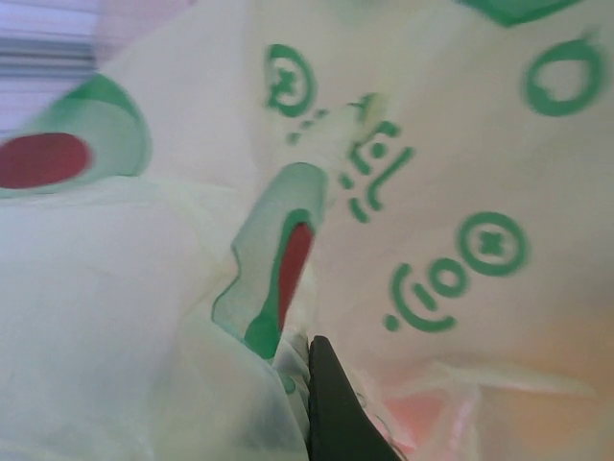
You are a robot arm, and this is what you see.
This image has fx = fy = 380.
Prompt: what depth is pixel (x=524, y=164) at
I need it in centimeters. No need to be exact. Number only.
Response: 18

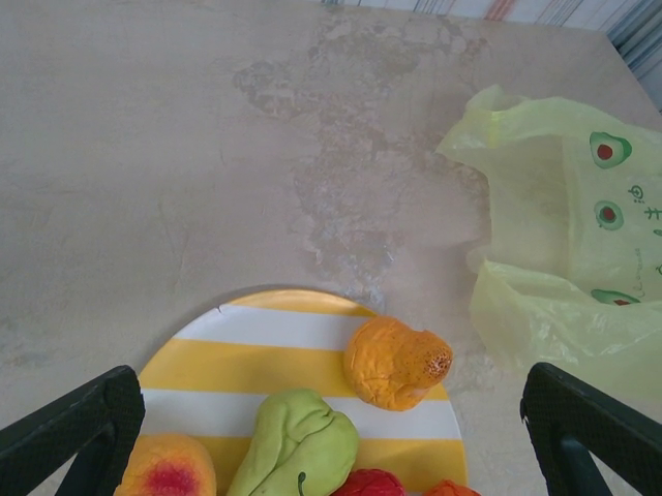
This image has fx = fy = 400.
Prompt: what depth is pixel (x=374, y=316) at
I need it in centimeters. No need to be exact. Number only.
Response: 34

